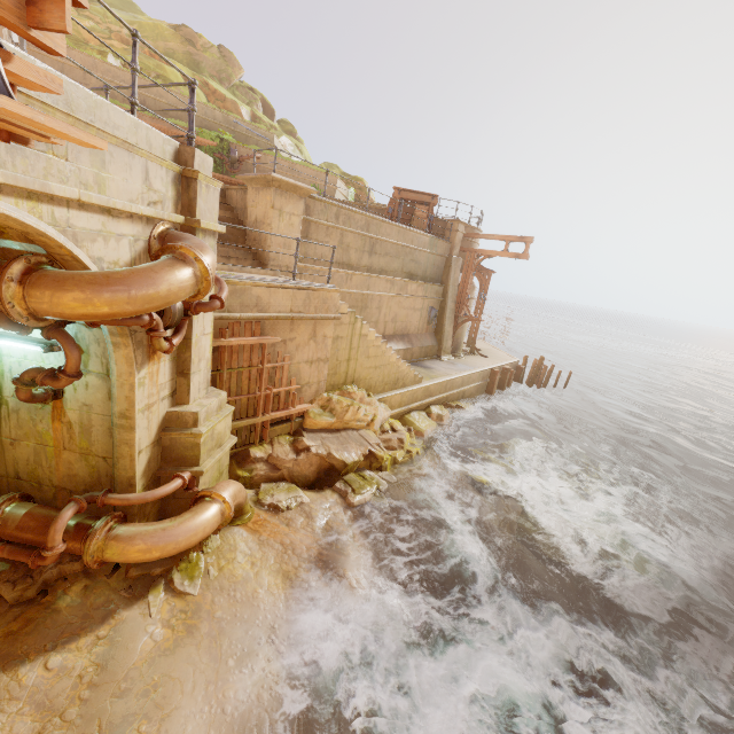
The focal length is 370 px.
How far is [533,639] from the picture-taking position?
22.5 feet

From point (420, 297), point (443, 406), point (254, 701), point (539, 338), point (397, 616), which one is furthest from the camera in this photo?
point (539, 338)

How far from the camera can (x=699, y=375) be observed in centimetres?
4672

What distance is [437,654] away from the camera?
627 cm

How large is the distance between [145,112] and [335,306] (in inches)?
518

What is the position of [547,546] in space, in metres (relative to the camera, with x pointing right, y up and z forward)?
(4.46, -4.44, 9.07)

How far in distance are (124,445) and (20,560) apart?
1.83 m

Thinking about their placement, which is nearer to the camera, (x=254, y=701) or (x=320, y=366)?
(x=254, y=701)

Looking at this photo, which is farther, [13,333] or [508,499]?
[508,499]

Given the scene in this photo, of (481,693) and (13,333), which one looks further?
(481,693)

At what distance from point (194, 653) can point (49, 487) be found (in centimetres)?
332

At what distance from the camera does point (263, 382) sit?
8219mm

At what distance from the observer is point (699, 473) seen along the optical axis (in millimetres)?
16516

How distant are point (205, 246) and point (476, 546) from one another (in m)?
8.51

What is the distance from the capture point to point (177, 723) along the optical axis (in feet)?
14.0

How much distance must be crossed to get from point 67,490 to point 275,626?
12.7 feet

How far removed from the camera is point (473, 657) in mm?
6352

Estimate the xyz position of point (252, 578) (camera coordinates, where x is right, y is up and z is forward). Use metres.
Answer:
(-1.96, -3.64, 6.32)

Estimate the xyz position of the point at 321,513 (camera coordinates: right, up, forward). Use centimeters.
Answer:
(-102, -328, 823)

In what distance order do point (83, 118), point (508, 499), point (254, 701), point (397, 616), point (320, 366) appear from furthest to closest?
1. point (508, 499)
2. point (320, 366)
3. point (397, 616)
4. point (254, 701)
5. point (83, 118)

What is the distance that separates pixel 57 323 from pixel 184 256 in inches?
66.7

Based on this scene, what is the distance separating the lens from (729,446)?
2088 centimetres

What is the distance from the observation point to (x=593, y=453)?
55.0 ft
